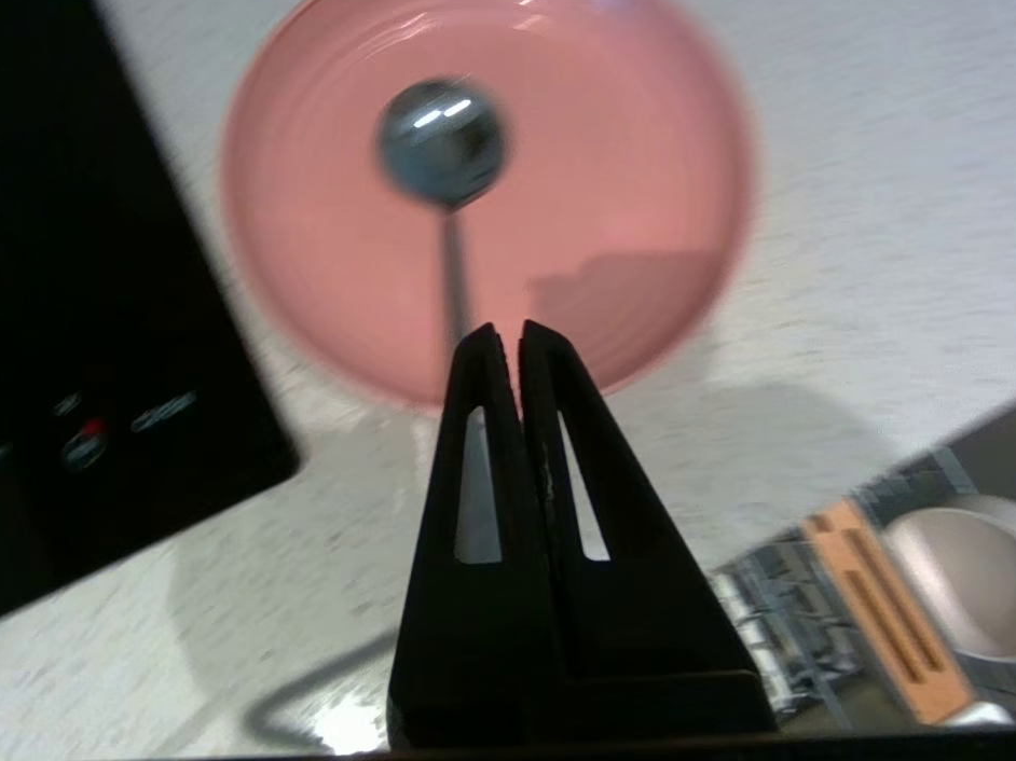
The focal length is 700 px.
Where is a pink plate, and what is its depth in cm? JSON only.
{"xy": [603, 231], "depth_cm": 27.5}
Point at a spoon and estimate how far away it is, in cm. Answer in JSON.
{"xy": [440, 126], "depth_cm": 28.4}
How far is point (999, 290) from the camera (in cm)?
26.9
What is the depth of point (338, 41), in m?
0.283
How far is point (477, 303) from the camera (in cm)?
27.2
